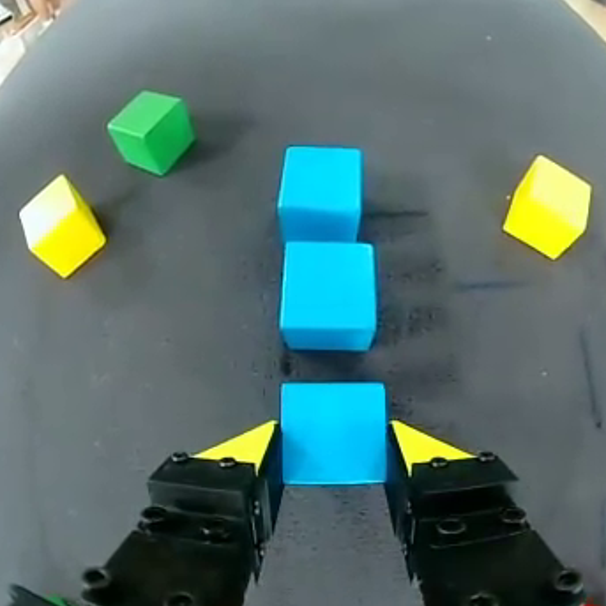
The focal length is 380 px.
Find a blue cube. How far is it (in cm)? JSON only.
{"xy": [333, 423], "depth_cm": 9.9}
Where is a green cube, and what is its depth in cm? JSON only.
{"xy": [152, 135], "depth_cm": 14.8}
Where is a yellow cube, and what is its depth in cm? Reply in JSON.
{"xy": [550, 207], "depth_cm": 13.8}
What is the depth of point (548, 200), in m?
0.14
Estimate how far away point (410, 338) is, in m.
0.14
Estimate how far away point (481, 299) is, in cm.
15.1
